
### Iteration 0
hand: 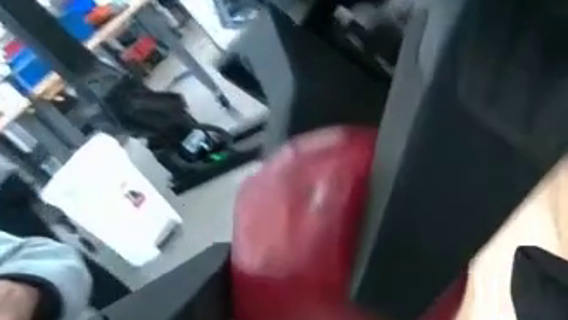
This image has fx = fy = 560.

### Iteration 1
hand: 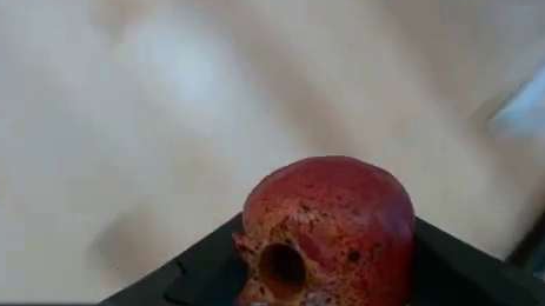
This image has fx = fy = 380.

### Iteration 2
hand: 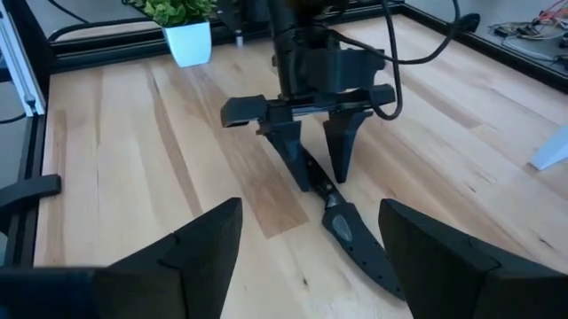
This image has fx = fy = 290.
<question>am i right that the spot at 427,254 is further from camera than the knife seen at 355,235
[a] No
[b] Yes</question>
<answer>a</answer>
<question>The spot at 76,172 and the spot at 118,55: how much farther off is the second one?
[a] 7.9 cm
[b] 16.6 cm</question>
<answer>b</answer>
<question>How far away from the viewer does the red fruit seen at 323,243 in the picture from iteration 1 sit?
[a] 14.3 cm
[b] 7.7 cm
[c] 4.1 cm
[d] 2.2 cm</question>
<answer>b</answer>
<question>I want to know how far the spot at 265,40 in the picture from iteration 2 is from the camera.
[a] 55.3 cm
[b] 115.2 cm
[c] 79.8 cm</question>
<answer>a</answer>
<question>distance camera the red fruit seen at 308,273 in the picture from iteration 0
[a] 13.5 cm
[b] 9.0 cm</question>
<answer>b</answer>
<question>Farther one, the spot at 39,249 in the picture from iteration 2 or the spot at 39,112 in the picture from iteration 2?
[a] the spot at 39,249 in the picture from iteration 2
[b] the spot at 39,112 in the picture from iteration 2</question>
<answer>b</answer>
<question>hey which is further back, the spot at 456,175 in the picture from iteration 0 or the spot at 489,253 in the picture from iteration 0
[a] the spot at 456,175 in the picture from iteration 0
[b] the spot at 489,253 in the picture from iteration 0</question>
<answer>b</answer>
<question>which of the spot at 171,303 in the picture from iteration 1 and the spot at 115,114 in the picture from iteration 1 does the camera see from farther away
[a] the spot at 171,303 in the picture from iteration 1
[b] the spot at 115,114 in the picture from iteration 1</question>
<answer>b</answer>
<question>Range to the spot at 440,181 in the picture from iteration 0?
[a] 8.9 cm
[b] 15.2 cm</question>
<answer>a</answer>
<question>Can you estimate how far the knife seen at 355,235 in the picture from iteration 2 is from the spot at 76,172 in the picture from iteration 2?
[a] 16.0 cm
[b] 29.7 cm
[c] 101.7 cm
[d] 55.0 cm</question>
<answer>b</answer>
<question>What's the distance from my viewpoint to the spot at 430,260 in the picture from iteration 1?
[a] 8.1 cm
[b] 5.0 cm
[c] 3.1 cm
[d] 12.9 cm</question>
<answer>a</answer>
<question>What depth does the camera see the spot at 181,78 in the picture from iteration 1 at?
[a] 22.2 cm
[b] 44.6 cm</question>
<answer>a</answer>
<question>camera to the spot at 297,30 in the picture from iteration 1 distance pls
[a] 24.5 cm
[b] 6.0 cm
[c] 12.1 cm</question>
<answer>a</answer>
